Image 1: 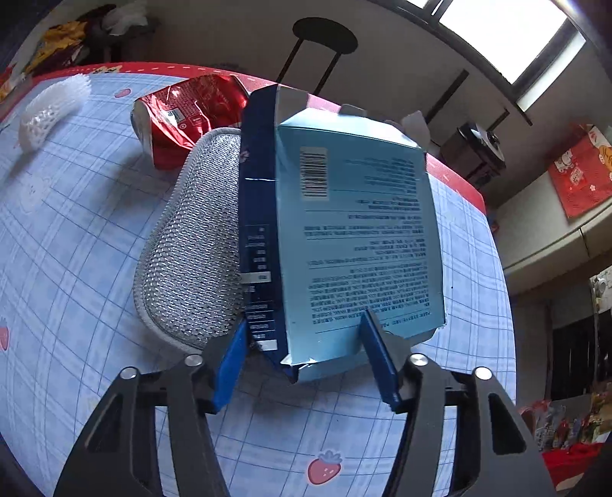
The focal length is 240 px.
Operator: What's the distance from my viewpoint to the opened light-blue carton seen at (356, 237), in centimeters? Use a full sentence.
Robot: Looking through the camera, the opened light-blue carton seen at (356, 237) is about 12.2 centimeters away.
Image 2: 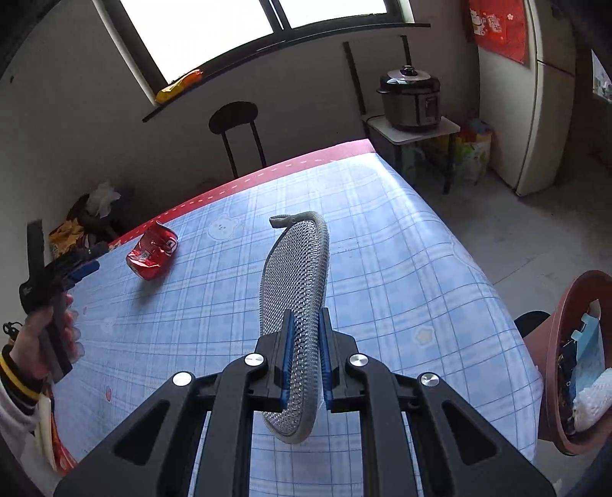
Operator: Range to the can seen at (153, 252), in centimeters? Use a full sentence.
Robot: In this image, the depth of the can seen at (153, 252) is roughly 32.7 centimeters.
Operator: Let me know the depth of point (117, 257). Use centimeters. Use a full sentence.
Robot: The distance between the lens and point (117, 257) is 45.7 centimeters.
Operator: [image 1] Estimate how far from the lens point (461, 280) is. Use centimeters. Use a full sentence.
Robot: The camera sees point (461, 280) at a depth of 21.0 centimeters.
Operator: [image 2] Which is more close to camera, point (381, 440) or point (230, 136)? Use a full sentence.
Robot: Comparing point (381, 440) with point (230, 136), the nearer to the camera is point (381, 440).
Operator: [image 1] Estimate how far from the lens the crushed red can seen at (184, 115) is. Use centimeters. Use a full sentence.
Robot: Along the camera's viewing axis, the crushed red can seen at (184, 115) is 14.2 centimeters out.
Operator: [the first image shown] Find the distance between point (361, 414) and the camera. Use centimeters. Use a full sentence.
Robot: Judging by eye, point (361, 414) is 13.4 centimeters from the camera.
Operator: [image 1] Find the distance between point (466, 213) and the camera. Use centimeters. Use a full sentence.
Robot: The camera sees point (466, 213) at a depth of 26.0 centimeters.
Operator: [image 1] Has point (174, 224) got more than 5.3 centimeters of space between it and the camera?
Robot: Yes
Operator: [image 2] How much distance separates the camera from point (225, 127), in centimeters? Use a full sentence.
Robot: The distance between the lens and point (225, 127) is 86.8 centimeters.
